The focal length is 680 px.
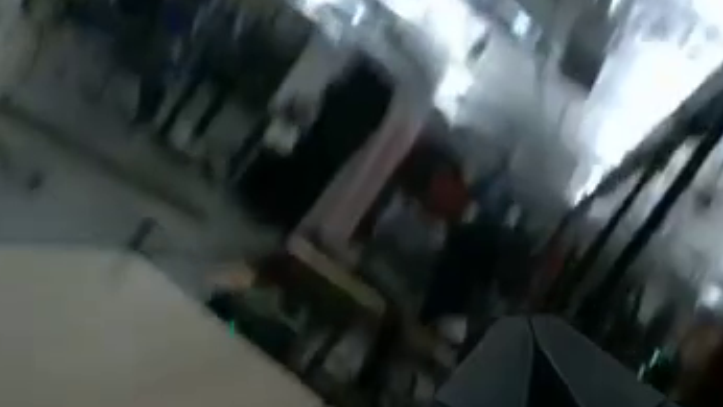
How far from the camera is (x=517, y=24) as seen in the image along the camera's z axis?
402.8 cm

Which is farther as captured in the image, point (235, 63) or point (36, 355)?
point (235, 63)

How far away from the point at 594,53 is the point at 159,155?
2.689 m

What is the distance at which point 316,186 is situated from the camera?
4427 mm

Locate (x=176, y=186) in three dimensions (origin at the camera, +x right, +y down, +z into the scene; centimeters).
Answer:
(-111.6, -9.7, 441.8)

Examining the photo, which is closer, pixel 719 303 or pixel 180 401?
pixel 180 401

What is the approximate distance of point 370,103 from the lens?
4.329 metres

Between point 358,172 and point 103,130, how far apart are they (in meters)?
1.517

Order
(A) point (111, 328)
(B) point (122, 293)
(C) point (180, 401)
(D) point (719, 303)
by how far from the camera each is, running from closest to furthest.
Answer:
1. (C) point (180, 401)
2. (A) point (111, 328)
3. (B) point (122, 293)
4. (D) point (719, 303)

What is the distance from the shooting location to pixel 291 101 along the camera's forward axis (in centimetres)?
437.6

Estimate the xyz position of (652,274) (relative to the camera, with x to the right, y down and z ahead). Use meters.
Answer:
(1.652, 0.402, 3.629)

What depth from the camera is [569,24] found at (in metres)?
3.802

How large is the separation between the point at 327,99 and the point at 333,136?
0.236 metres

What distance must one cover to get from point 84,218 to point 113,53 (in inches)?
43.75

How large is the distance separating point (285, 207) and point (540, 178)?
63.93 inches

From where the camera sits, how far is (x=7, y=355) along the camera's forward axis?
33.2 cm

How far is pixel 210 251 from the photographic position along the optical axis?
13.576 feet

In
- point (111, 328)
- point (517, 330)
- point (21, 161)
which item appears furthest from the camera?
point (21, 161)

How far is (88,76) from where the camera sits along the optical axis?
4.262 meters

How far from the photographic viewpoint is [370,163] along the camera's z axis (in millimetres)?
4328

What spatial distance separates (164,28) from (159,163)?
812 mm

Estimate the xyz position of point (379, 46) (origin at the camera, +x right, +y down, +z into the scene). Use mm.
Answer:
(125, -972, 4289)

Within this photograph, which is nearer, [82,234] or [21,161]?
[82,234]
